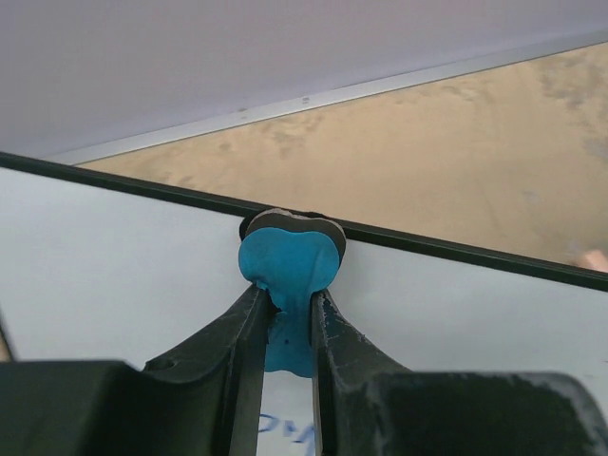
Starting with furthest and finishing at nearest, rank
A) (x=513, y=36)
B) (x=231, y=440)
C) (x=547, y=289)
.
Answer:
1. (x=513, y=36)
2. (x=547, y=289)
3. (x=231, y=440)

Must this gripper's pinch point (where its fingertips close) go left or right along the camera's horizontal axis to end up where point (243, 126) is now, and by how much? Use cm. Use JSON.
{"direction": "left", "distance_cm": 7.4}

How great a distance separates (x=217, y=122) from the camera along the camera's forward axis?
18.57 inches

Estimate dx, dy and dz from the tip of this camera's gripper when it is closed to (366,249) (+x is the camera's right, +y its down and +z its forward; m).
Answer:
(0.034, -0.016, 0.020)

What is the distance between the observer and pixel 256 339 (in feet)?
0.357

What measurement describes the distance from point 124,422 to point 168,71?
43.8 centimetres

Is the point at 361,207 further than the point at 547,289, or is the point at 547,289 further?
the point at 361,207

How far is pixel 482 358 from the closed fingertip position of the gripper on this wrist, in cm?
10.6

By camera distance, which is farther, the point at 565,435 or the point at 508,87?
the point at 508,87

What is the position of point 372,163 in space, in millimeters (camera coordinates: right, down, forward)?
(73, -78, 431)

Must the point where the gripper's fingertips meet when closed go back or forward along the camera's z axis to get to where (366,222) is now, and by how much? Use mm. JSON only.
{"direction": "forward", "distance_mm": 256}

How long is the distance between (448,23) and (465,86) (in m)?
0.078

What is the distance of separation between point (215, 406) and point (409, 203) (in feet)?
1.232

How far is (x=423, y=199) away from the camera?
413 millimetres

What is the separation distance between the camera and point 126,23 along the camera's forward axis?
346mm

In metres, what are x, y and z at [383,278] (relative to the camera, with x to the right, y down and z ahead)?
(0.034, 0.022, 0.172)

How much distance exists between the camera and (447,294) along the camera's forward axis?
17.4 cm

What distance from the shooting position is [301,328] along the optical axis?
134 millimetres

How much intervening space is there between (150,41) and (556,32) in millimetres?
507

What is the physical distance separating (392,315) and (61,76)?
41.0 centimetres

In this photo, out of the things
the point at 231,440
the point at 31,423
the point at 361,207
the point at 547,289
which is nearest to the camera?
the point at 31,423

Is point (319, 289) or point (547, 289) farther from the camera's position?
point (547, 289)

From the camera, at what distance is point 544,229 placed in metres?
0.397

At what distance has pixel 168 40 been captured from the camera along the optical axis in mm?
372

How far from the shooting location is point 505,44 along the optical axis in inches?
19.12

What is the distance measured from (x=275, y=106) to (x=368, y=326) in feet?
1.220

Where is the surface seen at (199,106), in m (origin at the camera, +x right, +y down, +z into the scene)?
(-0.139, -0.157, 0.465)
